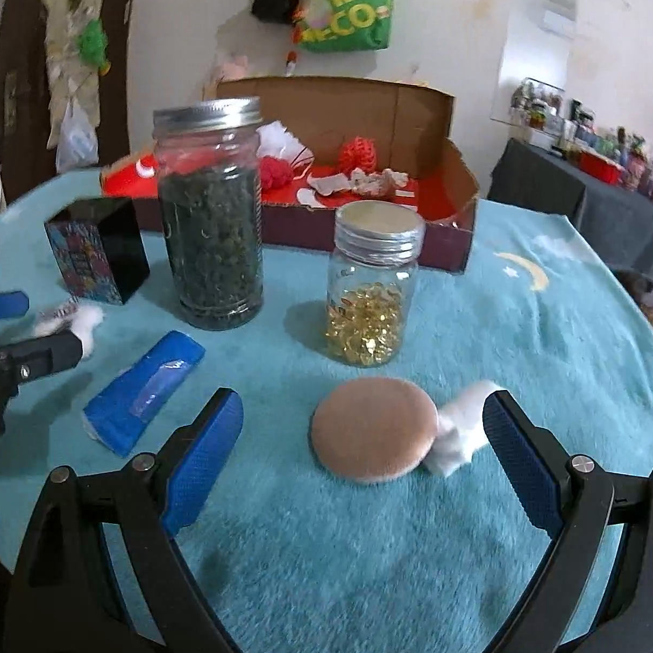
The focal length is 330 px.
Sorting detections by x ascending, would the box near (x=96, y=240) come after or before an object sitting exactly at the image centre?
Before.
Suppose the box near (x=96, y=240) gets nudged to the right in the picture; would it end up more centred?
Yes.
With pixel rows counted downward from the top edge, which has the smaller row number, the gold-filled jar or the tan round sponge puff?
The gold-filled jar.
